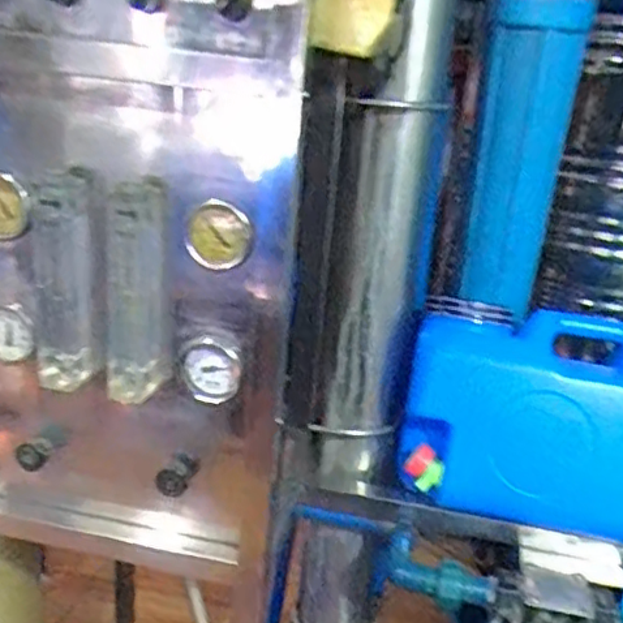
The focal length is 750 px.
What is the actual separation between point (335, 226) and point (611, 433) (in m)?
0.39

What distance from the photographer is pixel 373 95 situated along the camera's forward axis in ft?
2.69

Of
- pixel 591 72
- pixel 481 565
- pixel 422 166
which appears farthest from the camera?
pixel 591 72

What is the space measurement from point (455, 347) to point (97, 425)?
422mm

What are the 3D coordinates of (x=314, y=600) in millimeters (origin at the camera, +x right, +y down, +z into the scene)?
(5, 412, 1051)

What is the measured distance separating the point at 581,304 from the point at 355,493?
0.99m

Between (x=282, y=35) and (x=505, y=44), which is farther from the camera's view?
(x=505, y=44)

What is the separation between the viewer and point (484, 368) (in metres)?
0.84

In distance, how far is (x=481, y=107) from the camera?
0.90 metres

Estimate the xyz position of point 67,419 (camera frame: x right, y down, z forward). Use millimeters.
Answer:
(-264, 116, 807)

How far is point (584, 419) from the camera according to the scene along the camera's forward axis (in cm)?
82.9

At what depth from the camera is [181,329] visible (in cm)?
76.5

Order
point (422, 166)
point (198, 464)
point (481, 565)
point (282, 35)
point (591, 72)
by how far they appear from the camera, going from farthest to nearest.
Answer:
point (591, 72), point (481, 565), point (422, 166), point (198, 464), point (282, 35)

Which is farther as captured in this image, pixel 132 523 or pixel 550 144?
pixel 550 144

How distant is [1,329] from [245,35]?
398 mm

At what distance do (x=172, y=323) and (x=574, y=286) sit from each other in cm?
122.4

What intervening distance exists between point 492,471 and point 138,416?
0.40 m

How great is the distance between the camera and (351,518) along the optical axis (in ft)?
3.24

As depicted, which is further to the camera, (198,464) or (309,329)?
(309,329)

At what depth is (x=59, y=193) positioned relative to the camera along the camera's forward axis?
28.20 inches

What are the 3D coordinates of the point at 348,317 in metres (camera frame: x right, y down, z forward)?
(0.045, 0.007, 0.898)

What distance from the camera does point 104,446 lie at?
2.671 feet

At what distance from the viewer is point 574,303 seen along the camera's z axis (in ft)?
5.69
